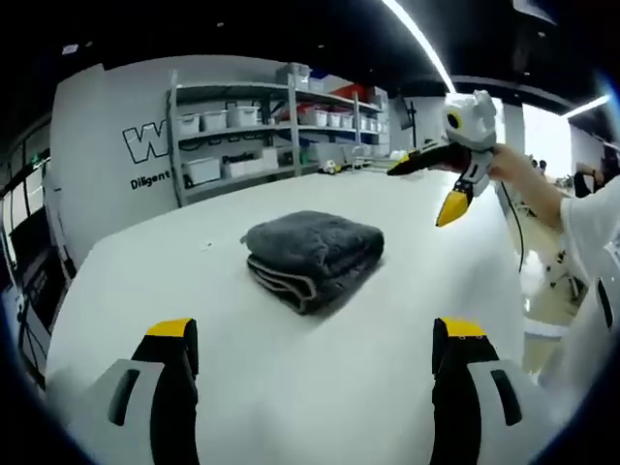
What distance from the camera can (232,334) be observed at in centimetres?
21.2

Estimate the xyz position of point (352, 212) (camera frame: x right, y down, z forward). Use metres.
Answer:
(0.112, -0.055, 0.593)

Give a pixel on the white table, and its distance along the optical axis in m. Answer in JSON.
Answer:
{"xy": [195, 262], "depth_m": 0.381}

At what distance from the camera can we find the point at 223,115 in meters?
1.889

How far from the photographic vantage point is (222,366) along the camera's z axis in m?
0.167

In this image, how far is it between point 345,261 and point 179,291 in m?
0.280

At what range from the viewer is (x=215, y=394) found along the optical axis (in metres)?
0.134

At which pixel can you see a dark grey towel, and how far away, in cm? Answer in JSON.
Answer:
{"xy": [315, 258], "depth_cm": 23.7}

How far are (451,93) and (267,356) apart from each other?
6.375 m

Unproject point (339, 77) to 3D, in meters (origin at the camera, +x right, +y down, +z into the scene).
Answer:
(0.582, -3.446, 3.649)

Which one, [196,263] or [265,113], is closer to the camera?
[196,263]

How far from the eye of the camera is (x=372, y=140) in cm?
458.7

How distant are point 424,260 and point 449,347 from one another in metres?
0.296

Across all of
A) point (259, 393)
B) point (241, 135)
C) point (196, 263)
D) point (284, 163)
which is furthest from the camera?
point (284, 163)

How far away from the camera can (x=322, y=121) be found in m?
2.858

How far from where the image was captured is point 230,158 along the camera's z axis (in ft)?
8.426

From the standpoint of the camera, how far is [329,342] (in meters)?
0.201

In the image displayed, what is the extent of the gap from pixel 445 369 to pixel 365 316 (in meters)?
0.178

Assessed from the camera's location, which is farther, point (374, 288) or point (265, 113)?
point (265, 113)
